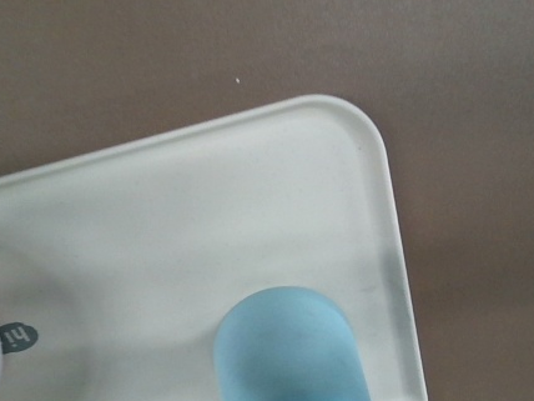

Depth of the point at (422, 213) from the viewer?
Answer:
24.6 centimeters
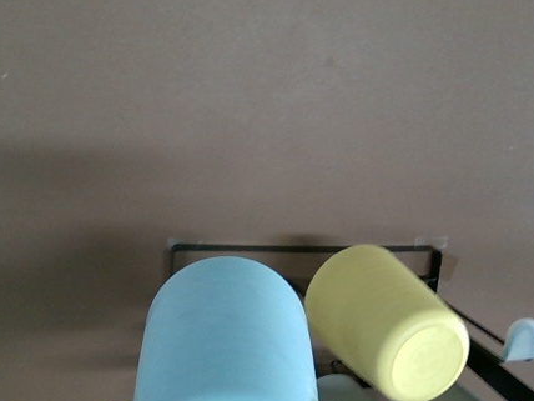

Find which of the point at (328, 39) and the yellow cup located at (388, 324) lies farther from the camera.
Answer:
the point at (328, 39)
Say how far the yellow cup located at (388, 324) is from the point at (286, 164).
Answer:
15.5 centimeters
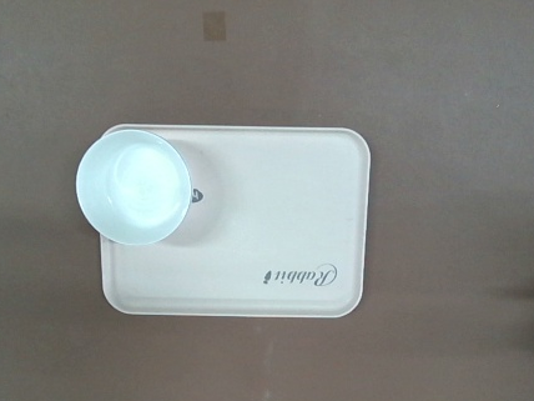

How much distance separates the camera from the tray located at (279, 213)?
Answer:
56.2 centimeters
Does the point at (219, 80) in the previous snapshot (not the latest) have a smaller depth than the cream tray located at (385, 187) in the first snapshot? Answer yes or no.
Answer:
no
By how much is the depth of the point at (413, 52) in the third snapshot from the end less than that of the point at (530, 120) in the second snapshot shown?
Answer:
19.4 centimeters
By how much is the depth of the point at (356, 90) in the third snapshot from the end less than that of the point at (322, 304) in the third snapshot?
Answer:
34.3 centimeters
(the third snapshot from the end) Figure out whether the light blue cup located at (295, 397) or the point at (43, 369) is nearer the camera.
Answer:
the light blue cup located at (295, 397)
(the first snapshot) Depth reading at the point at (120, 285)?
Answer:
23.7 centimeters
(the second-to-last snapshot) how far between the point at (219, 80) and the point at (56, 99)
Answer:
11.3 centimeters
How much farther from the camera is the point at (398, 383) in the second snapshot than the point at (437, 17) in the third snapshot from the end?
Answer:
5.0 centimeters
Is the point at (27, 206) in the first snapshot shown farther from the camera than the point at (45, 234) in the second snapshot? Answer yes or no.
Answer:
no
